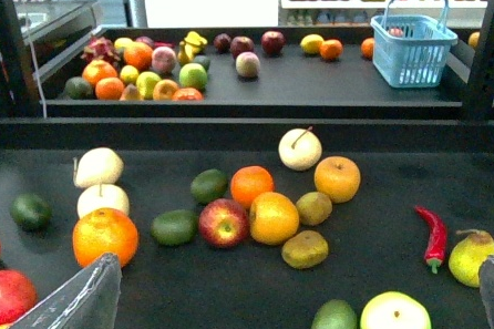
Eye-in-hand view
Prompt: Which of the green-yellow apple or the golden-yellow fruit is the shorter distance from the camera?
Response: the green-yellow apple

Prompt: Between the red chili seen at [434, 232] and the golden-yellow fruit seen at [274, 217], how far is it? Roughly is fine.
Response: 10 inches

Prompt: Does a 5 inches opening suffice to grasp the golden-yellow fruit across its width?
Response: yes

Prompt: i need the depth for the red chili
Roughly is fine.
Response: 28 inches

